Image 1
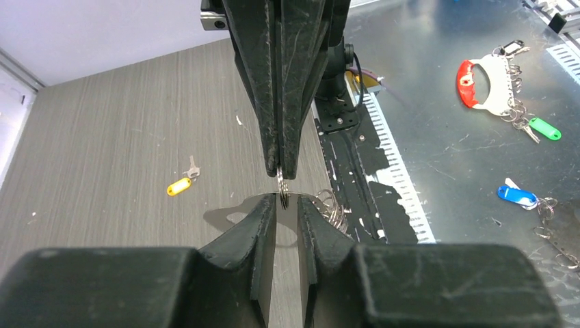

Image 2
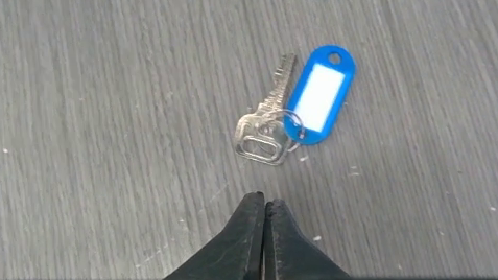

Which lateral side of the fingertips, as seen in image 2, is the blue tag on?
right

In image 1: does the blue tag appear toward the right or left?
right

